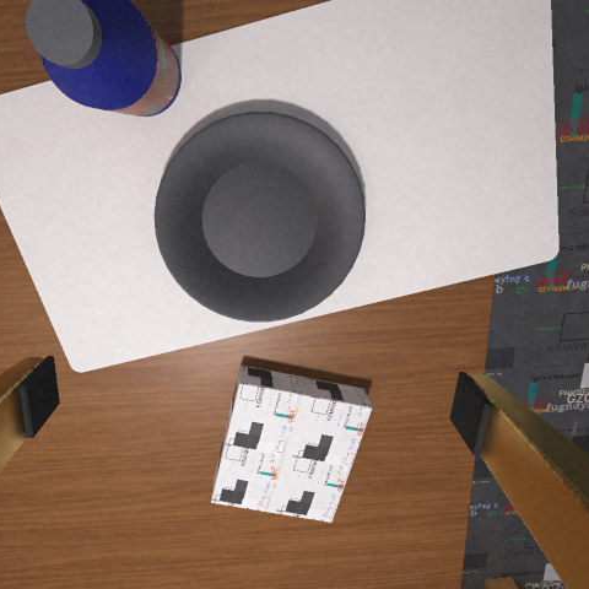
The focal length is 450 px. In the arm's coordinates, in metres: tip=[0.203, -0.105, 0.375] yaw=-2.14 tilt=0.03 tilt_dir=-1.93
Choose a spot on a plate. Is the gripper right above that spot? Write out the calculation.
Plate: at (259, 216)
Spot straight below the gripper: (252, 214)
Offset right in the picture ≈ 0.007 m
Offset up in the picture ≈ -0.002 m
Picture right, in the arm's axes = (cos(yaw), sin(yaw)) = (cos(-2.14), sin(-2.14)) = (-0.539, -0.842)
Picture up, in the arm's axes = (-sin(yaw), cos(yaw)) = (0.842, -0.539)
Move = offset right × picture right + offset up × picture up = 0.007 × (-0.539, -0.842) + (-0.002) × (0.842, -0.539) = (-0.005, -0.005) m
Target = tip + move = (0.203, -0.105) + (-0.005, -0.005) = (0.198, -0.110) m
Length of the move = √((-0.005)² + (-0.005)²) = 0.007 m
Lined up (within 0.02 m)? 0.007 < 0.02, so yes
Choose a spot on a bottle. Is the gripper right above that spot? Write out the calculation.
Bottle: at (104, 55)
Spot straight below the gripper: (252, 214)
Offset right in the picture ≈ -0.077 m
Offset up in the picture ≈ 0.099 m
Picture right, in the arm's axes = (cos(yaw), sin(yaw)) = (cos(-2.14), sin(-2.14)) = (-0.539, -0.842)
Picture up, in the arm's axes = (-sin(yaw), cos(yaw)) = (0.842, -0.539)
Move = offset right × picture right + offset up × picture up = -0.077 × (-0.539, -0.842) + 0.099 × (0.842, -0.539) = (0.125, 0.011) m
Target = tip + move = (0.203, -0.105) + (0.125, 0.011) = (0.328, -0.094) m
Length of the move = √(0.125² + 0.011²) = 0.125 m
Lined up (within 0.02 m)? 0.125 ≥ 0.02, so no
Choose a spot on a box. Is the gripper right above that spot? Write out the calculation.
Box: at (288, 443)
Spot straight below the gripper: (252, 214)
Offset right in the picture ≈ 0.041 m
Offset up in the picture ≈ -0.213 m
Picture right, in the arm's axes = (cos(yaw), sin(yaw)) = (cos(-2.14), sin(-2.14)) = (-0.539, -0.842)
Picture up, in the arm's axes = (-sin(yaw), cos(yaw)) = (0.842, -0.539)
Move = offset right × picture right + offset up × picture up = 0.041 × (-0.539, -0.842) + (-0.213) × (0.842, -0.539) = (-0.201, 0.080) m
Target = tip + move = (0.203, -0.105) + (-0.201, 0.080) = (0.002, -0.025) m
Length of the move = √((-0.201)² + 0.080²) = 0.216 m
Lined up (within 0.02 m)? 0.216 ≥ 0.02, so no
